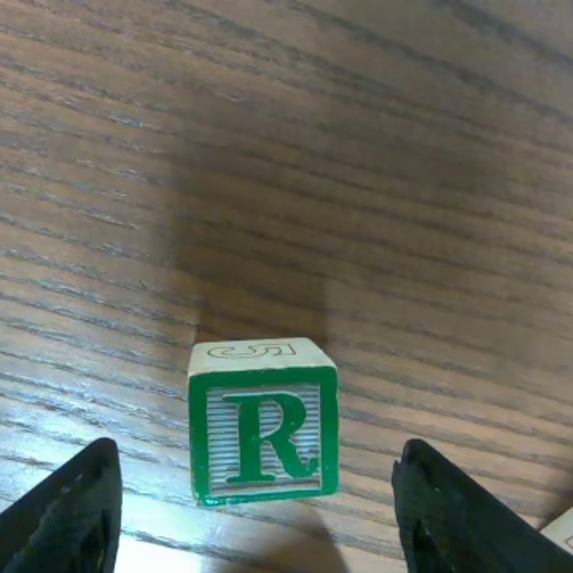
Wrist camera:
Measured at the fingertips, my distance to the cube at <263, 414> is 1.1 cm.
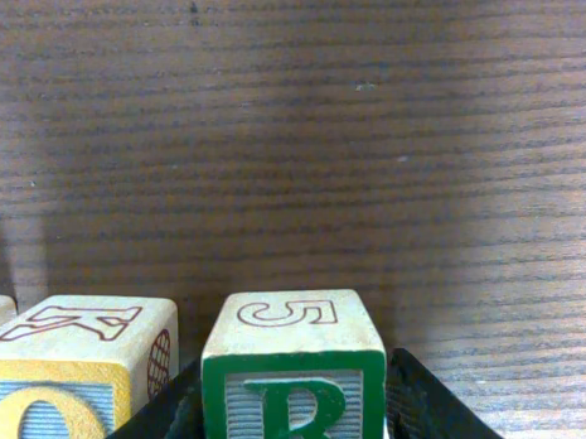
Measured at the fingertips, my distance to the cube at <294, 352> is 3.1 cm.
